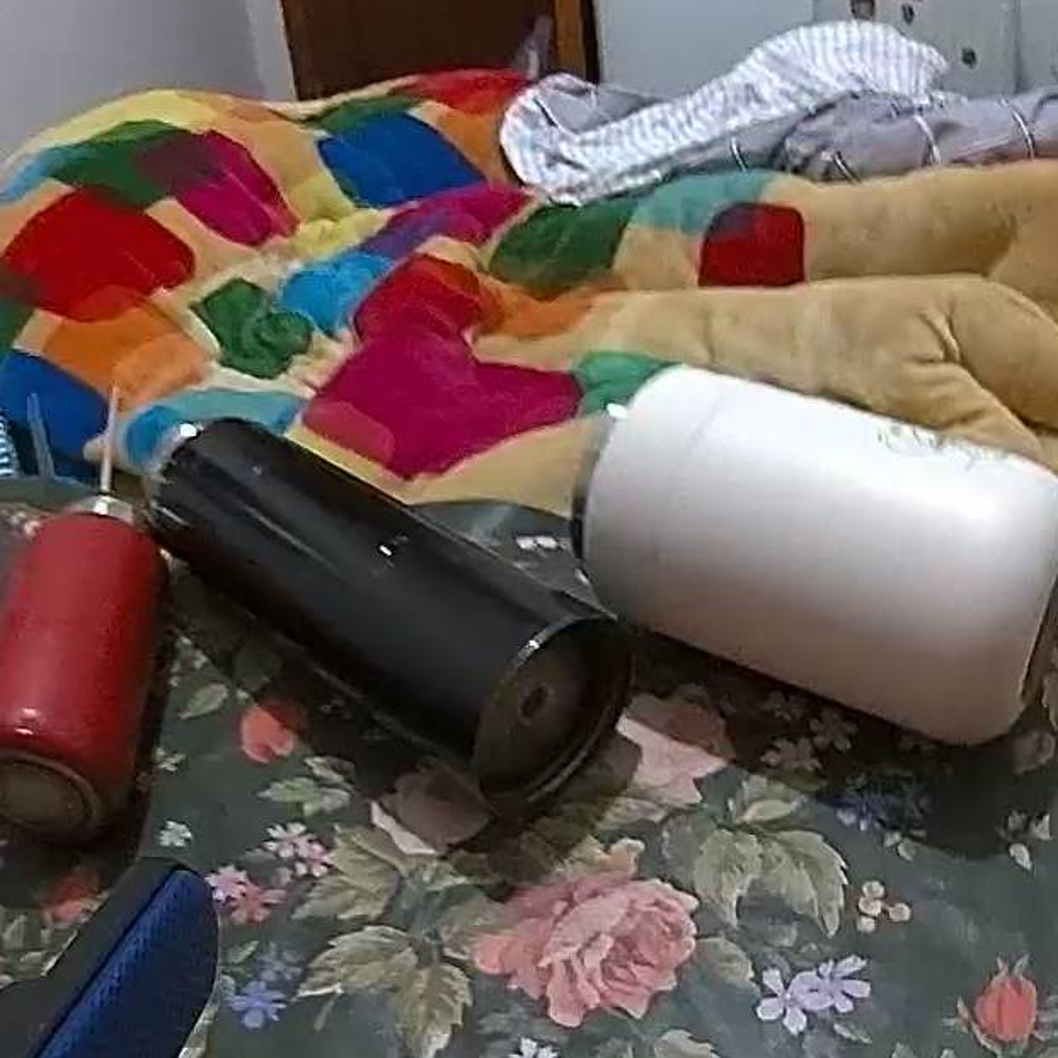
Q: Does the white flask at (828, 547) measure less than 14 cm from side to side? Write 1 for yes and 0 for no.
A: 1
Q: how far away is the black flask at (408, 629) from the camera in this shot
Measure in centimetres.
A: The black flask at (408, 629) sits about 28.1 cm away.
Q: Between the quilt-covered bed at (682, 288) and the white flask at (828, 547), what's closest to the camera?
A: The white flask is nearer.
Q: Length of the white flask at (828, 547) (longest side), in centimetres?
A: Probably 13.2 cm.
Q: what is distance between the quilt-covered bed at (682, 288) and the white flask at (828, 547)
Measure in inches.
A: That's roughly 20.6 in.
